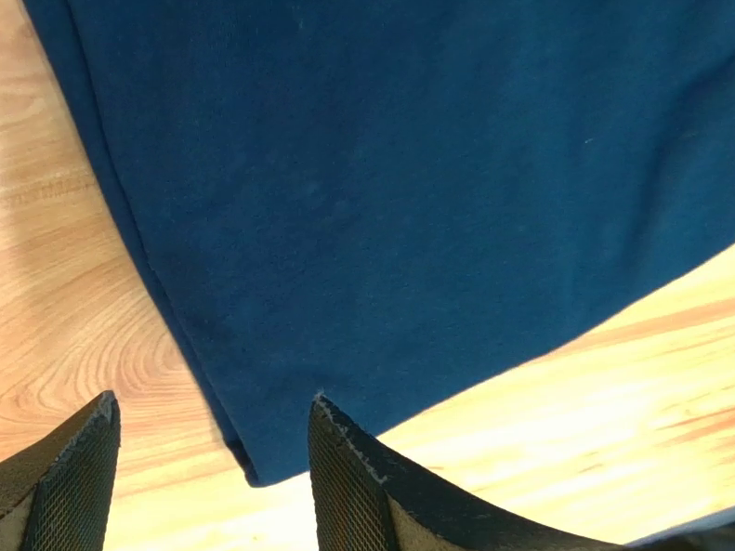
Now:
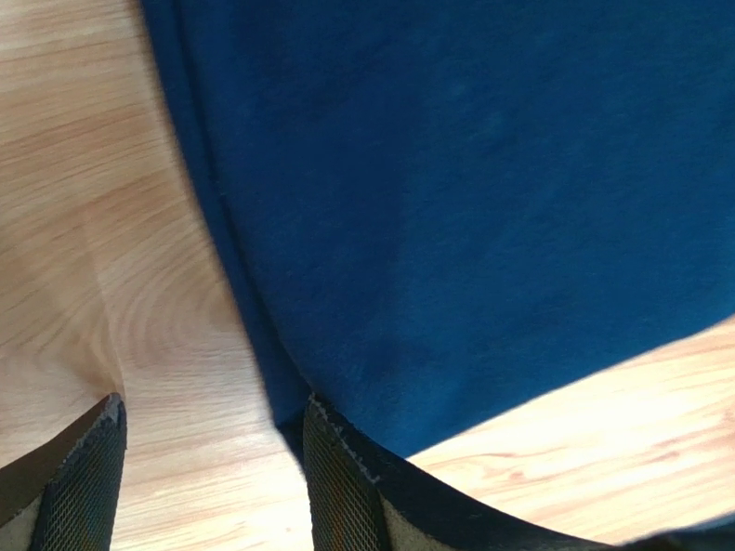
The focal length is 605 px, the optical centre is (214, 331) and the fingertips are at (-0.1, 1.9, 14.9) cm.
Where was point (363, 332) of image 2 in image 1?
[269, 362]
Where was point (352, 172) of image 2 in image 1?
[252, 249]
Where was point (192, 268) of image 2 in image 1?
[145, 324]
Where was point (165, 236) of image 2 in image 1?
[123, 302]
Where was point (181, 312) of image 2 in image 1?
[141, 357]
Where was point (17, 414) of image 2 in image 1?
[27, 439]
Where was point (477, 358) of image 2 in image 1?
[370, 379]
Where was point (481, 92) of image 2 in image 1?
[328, 188]
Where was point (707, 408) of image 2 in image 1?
[620, 421]
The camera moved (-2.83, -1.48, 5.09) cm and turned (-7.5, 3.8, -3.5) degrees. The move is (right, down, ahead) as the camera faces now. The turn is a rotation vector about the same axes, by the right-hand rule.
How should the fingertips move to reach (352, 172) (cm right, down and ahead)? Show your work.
Match in image 1: (252, 249)
Lens distortion: small
Without the rotation = (252, 249) rotated by (7.5, -3.8, 3.5) degrees = (220, 168)
Disparity in x = 220 - 352 = -132 px
Pixels from centre = 220 - 214 = 6 px
Depth = (focal length * move right - pixels from centre * move ahead) / disparity = (605 * (-2.83) - 6 * 5.09) / (-132) = (-1712.15 - 30.54) / (-132) = -1742.69 / (-132) = 13.2 cm
Right of the camera = (x - centre x) * depth / focal length = (352 - 214) * 13.2 / 605 = 3.0 cm
Down from the camera = (y - centre y) * depth / focal length = (172 - 331) * 13.2 / 605 = -3.5 cm
Offset = (right, down, depth) - fingertips = (3.0, -3.5, 13.2) - (-0.1, 1.9, 14.9) = (3.1, -5.4, -1.7) cm
Between the fingers? no
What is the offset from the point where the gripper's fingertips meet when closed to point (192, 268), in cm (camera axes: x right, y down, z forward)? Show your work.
Match in image 1: (145, 324)
Lens distortion: small
Without the rotation = (145, 324) rotated by (7.5, -3.8, 3.5) degrees = (106, 238)
Disparity in x = 106 - 192 = -86 px
Pixels from centre = 106 - 214 = -108 px
Depth = (focal length * move right - pixels from centre * move ahead) / disparity = (605 * (-2.83) - (-108) * 5.09) / (-86) = (-1712.15 - (-549.72)) / (-86) = -1162.43 / (-86) = 13.5 cm
Right of the camera = (x - centre x) * depth / focal length = (192 - 214) * 13.5 / 605 = -0.5 cm
Down from the camera = (y - centre y) * depth / focal length = (268 - 331) * 13.5 / 605 = -1.4 cm
Offset = (right, down, depth) - fingertips = (-0.5, -1.4, 13.5) - (-0.1, 1.9, 14.9) = (-0.4, -3.3, -1.4) cm
Between the fingers? no
